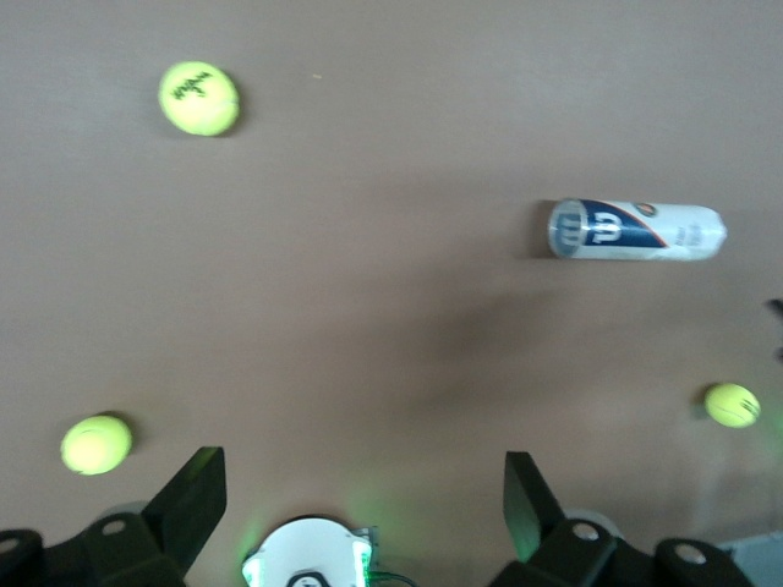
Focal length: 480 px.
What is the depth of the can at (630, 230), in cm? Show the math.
True size ≈ 22.8 cm
Endpoints: (547, 227), (727, 235)
Apparent size = √((727 - 547)² + (235 - 227)²) = 180 px
Distance = focal length × true size / apparent size = 480 × 22.8 / 180 = 60.8 cm
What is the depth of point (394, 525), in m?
0.737
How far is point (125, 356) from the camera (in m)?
0.572
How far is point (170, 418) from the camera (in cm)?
60.9
